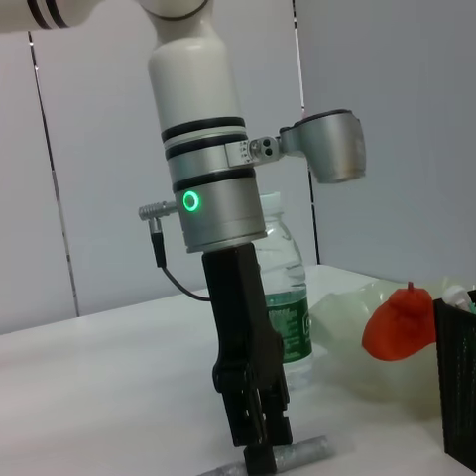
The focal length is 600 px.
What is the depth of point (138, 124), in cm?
90.5
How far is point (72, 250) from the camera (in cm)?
89.0
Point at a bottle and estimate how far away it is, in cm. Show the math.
Position in the image: (283, 277)
Opposite edges: (266, 194), (305, 385)
Span in the image = sqrt((305 - 266)^2 + (385 - 194)^2) = 195 px
Actual span ≈ 17.9 cm
Distance from the camera = focal length * actual span / span in the image = 600 * 17.9 / 195 = 55.1 cm
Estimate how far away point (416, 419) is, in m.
0.470
